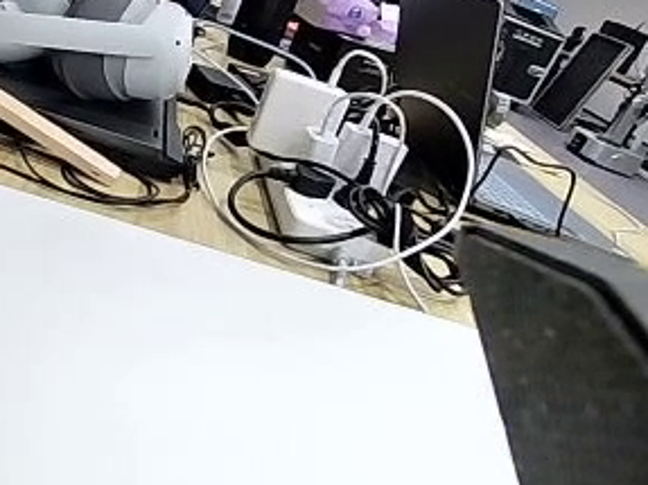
Prompt: Is pixel <132, 7> farther from the camera than pixel <538, 411>, or is it the other way around? Tell me briefly.
Response: Pixel <132, 7>.

Prompt: How much distance separates the camera from pixel <138, 294>? Give it in cm. Tell me briefly.
Response: Around 37.4 centimetres.

Prompt: Is it the case that pixel <64, 174> is closer to the camera than pixel <342, 116>?
Response: yes

Prompt: How far off is pixel <348, 192> from whoever took this picture? Give it in cm. Tell me briefly.
Response: It's roughly 57.9 centimetres from the lens.

Prompt: Depth reading at pixel <86, 483>? Give it in cm. Tell me briefly.
Response: Roughly 25.1 centimetres from the viewpoint.

Prompt: Please determine how far apart pixel <86, 483> and pixel <348, 192> are. Give it in cm. Tell me briefly.
Response: Just about 37.1 centimetres.

